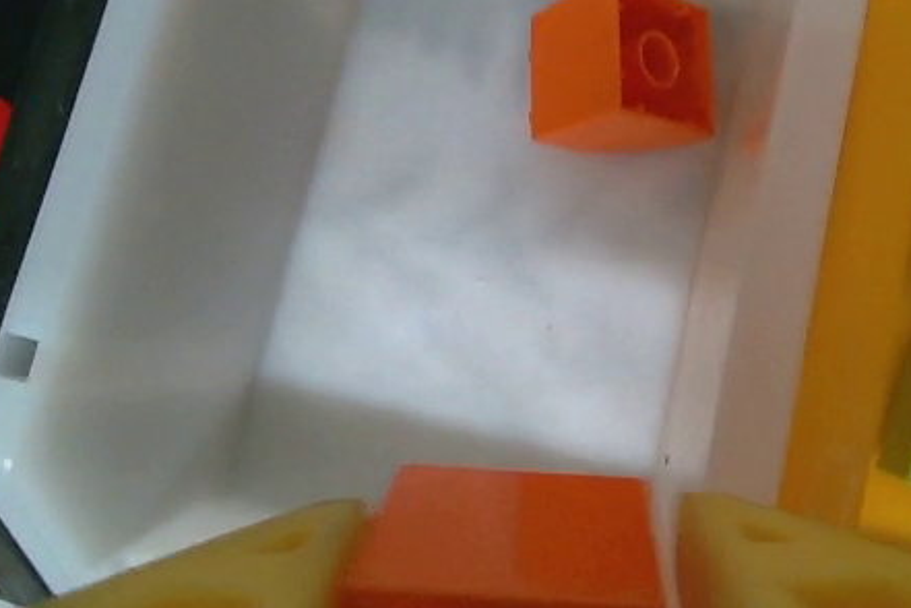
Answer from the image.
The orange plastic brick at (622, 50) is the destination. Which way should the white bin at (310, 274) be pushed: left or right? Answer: Right
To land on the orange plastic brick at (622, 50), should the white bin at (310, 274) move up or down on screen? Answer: Up
